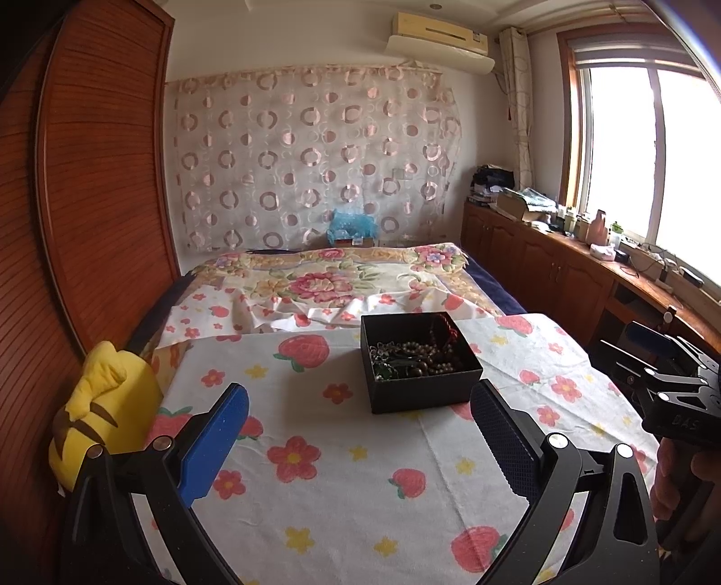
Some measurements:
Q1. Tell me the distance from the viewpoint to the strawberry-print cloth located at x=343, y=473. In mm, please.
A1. 238

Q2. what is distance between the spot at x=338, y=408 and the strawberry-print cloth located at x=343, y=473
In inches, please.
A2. 3.4

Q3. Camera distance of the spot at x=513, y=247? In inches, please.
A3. 65.3

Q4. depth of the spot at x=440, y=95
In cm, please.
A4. 166.3

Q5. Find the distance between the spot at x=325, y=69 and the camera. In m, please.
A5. 1.473

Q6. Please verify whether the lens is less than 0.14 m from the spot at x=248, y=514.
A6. no

